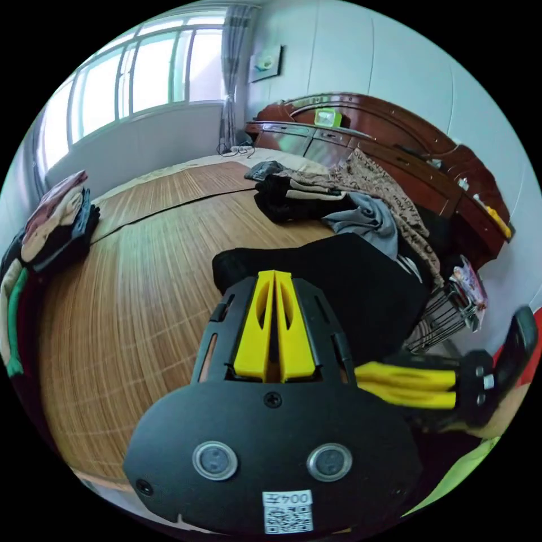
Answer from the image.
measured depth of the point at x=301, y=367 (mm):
62
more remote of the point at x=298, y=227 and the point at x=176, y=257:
point at x=298, y=227
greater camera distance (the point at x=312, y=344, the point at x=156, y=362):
point at x=156, y=362
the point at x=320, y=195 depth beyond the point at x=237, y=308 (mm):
391
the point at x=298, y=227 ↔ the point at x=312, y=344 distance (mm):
431
